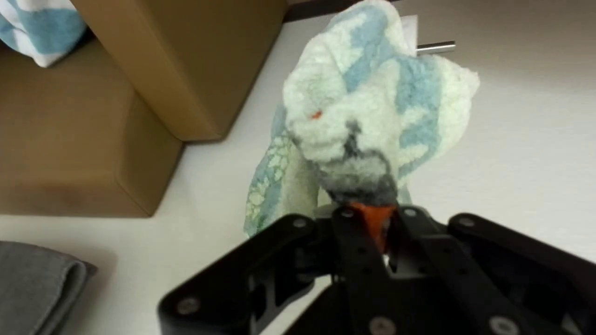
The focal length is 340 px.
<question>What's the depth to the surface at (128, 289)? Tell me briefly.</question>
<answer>54.3 cm, roughly.</answer>
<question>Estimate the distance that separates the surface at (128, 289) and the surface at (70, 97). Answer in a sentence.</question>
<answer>It comes to 36.6 cm.</answer>
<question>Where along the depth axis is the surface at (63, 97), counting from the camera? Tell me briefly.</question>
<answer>63.8 cm.</answer>
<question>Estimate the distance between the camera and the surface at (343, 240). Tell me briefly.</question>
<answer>About 10.5 cm from the camera.</answer>
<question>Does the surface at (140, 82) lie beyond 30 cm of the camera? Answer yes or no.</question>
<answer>Yes</answer>
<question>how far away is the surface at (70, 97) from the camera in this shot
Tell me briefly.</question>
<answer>Depth: 63.0 cm.</answer>
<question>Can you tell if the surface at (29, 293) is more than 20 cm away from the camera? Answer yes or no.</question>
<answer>Yes</answer>
